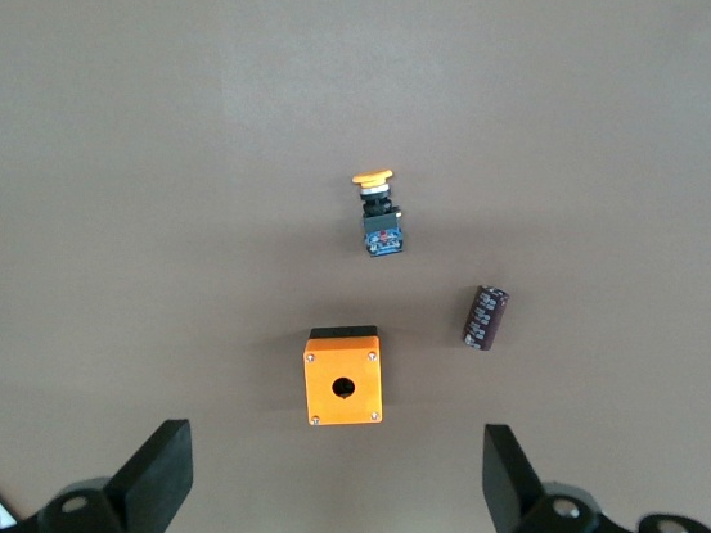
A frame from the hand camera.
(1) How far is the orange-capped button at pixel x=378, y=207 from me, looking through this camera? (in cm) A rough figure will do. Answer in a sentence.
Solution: The camera sees the orange-capped button at pixel x=378, y=207 at a depth of 47 centimeters.
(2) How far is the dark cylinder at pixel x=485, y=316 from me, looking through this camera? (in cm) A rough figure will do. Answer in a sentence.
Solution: The camera sees the dark cylinder at pixel x=485, y=316 at a depth of 50 centimeters.
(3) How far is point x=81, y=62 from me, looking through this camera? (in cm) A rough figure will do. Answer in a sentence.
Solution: The camera sees point x=81, y=62 at a depth of 47 centimeters.
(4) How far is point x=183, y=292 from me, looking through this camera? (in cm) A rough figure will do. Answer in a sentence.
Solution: The camera sees point x=183, y=292 at a depth of 53 centimeters.
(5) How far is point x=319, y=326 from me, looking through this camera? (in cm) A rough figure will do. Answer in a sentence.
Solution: The camera sees point x=319, y=326 at a depth of 53 centimeters.
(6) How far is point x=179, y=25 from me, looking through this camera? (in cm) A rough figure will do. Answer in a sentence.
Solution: The camera sees point x=179, y=25 at a depth of 46 centimeters.
